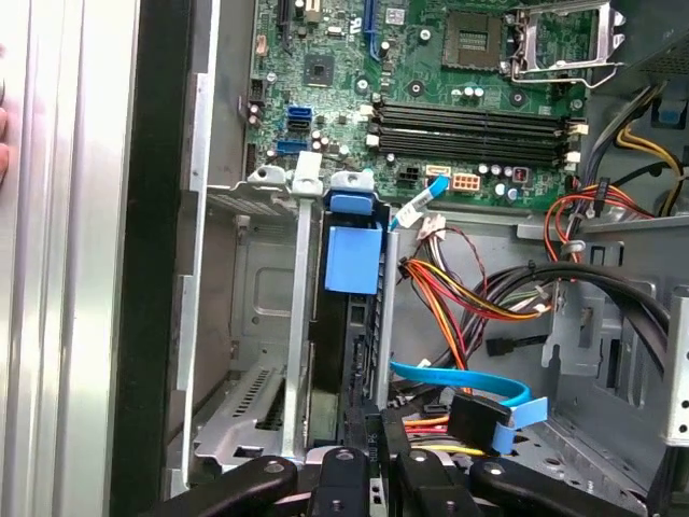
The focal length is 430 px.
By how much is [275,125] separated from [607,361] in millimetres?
304

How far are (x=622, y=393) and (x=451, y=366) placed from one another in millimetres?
152

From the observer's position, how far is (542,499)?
0.309 feet

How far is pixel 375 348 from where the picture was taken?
0.183 m

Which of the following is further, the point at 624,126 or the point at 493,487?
the point at 624,126

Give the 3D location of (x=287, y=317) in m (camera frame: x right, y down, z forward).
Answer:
(-0.044, 0.041, 0.329)

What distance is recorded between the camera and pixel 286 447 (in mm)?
178

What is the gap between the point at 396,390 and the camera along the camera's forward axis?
0.264 meters

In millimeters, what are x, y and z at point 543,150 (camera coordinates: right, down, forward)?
(143, -82, 305)

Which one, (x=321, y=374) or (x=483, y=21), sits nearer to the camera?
(x=321, y=374)

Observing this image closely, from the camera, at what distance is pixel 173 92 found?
15.4 cm

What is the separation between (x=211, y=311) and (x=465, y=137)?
8.37 inches

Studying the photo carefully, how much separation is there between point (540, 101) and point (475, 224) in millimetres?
101

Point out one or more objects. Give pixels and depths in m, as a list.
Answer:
- disk (353, 344): 0.178 m

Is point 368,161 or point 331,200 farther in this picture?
point 368,161

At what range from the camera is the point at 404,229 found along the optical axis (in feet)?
1.058

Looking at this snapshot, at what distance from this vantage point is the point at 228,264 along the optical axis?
303 mm

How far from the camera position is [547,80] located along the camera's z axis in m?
0.304
